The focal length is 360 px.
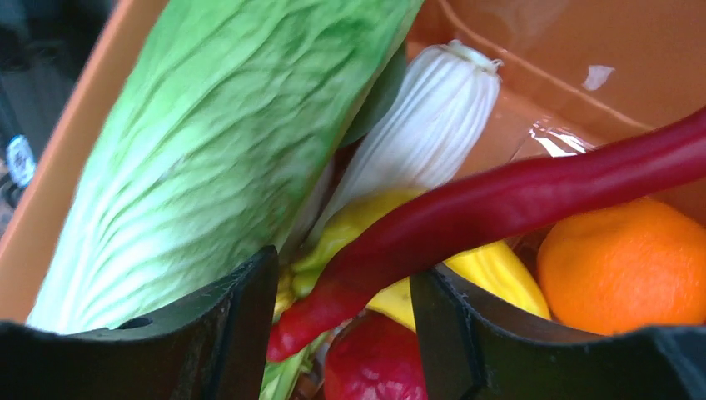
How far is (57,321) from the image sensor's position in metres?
0.133

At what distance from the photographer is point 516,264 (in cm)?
17.8

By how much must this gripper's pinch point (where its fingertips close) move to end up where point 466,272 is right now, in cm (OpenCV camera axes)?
(5.8, 1.3, 2.4)

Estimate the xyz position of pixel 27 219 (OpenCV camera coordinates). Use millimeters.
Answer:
(-125, 7, 137)

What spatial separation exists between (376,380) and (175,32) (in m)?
0.178

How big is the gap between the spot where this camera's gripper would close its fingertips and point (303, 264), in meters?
0.051

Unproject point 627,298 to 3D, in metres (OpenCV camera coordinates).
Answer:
(0.121, 0.042, 0.157)

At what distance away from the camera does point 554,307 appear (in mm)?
178

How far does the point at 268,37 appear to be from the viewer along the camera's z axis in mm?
118

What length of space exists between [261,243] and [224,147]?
4.3cm

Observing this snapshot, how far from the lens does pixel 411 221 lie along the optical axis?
4.04 inches

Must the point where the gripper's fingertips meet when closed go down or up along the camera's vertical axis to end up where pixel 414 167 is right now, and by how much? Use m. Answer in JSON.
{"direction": "up", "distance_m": 0.041}

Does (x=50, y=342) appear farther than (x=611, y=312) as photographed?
No

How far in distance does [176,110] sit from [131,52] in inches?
1.29

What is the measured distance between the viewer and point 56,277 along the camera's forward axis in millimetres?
133

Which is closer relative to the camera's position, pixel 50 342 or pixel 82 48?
pixel 50 342

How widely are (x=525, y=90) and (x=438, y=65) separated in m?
0.065

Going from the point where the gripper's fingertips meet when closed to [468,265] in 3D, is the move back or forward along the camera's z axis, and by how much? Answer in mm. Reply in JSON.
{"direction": "forward", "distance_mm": 24}

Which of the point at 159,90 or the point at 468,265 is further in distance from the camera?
the point at 468,265

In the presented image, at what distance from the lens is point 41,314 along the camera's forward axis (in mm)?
137

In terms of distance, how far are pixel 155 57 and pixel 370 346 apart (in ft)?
0.539

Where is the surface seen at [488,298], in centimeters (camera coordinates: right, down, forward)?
(3.5, 2.5, 9.2)

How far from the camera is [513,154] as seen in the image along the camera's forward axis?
23.5 centimetres

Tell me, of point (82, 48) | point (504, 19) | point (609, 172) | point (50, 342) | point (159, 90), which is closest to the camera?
point (50, 342)

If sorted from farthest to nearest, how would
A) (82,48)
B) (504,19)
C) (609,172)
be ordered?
(504,19) > (82,48) > (609,172)

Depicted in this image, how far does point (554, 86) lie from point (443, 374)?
18.1 centimetres

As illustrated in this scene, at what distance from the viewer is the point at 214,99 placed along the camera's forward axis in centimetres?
11.9
